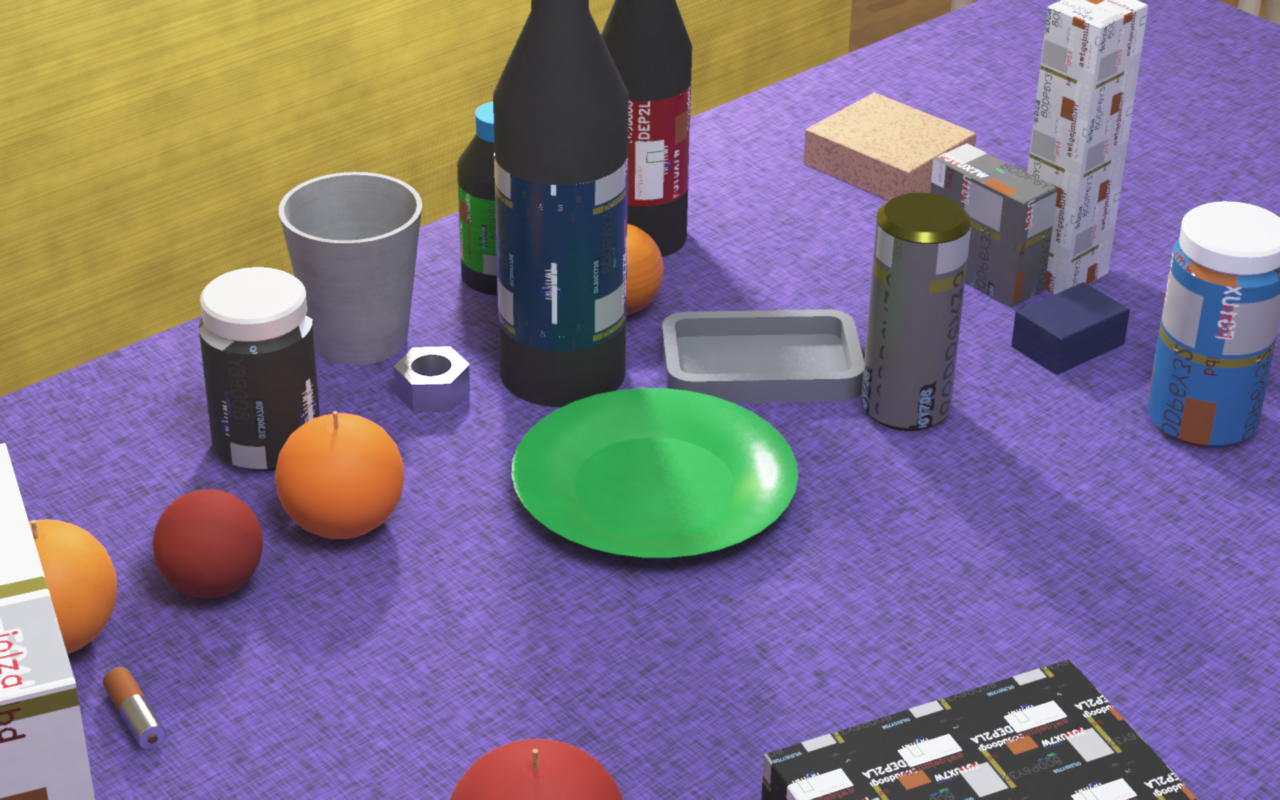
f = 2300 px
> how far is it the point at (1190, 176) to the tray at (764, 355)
0.39 metres
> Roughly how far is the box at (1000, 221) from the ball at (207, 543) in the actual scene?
0.55 metres
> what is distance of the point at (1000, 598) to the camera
1.22 metres
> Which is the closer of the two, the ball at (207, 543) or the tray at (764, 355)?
the ball
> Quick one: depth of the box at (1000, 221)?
1.44 metres
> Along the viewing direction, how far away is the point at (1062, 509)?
1.29 metres
